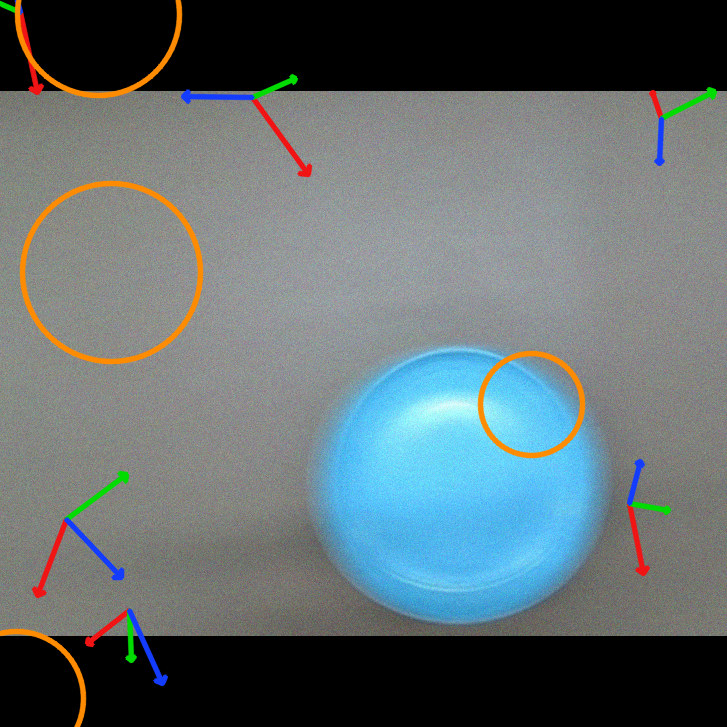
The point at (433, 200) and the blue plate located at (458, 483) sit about 20.6 centimetres from each other.
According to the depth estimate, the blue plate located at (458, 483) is 54.3 centimetres from the camera.
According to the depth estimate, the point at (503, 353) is 54.8 centimetres from the camera.
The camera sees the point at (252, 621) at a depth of 55.3 centimetres.
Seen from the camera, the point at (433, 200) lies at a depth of 55.1 centimetres.
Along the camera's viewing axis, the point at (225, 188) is 55.9 centimetres out.
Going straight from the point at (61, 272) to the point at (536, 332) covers 34.9 centimetres.
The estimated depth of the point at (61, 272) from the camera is 56.4 centimetres.
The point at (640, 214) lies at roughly 54.4 centimetres from the camera.
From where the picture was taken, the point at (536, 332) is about 54.7 centimetres away.
